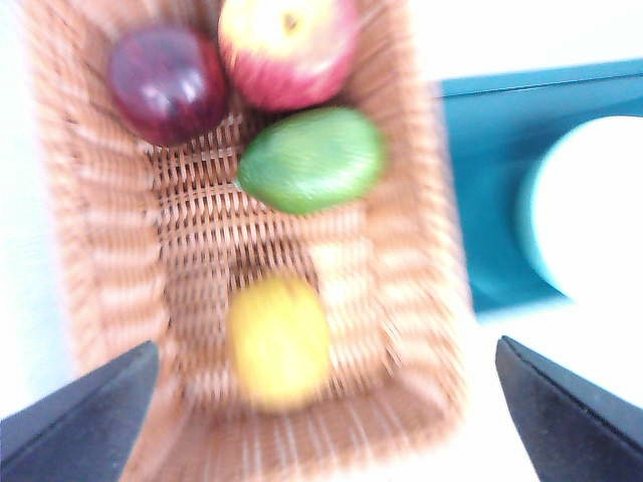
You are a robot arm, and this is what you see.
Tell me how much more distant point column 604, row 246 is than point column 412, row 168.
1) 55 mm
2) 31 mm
1) 55 mm
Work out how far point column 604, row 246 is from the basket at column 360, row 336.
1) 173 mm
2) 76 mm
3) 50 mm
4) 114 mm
1) 173 mm
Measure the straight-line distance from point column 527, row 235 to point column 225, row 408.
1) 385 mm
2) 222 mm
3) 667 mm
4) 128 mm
2) 222 mm
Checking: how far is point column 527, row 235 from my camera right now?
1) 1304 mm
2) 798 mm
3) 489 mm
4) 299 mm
4) 299 mm
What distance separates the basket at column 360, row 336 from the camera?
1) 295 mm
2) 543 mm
1) 295 mm
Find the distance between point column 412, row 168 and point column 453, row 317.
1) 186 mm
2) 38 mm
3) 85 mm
3) 85 mm
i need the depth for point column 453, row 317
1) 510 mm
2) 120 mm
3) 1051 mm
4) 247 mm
4) 247 mm
